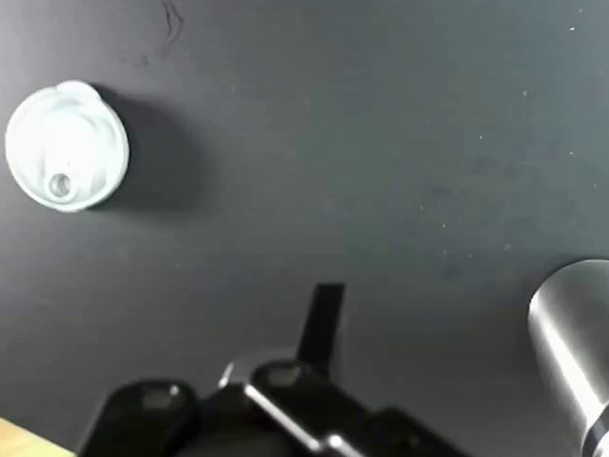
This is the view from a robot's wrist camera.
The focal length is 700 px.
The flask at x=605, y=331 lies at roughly 0.371 meters from the camera.
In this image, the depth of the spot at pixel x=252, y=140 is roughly 0.522 meters.
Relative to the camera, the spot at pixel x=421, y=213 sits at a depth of 0.507 meters.
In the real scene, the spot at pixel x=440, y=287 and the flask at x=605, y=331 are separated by 0.160 meters, point to point.
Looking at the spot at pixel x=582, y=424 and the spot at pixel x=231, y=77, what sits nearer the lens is the spot at pixel x=582, y=424.
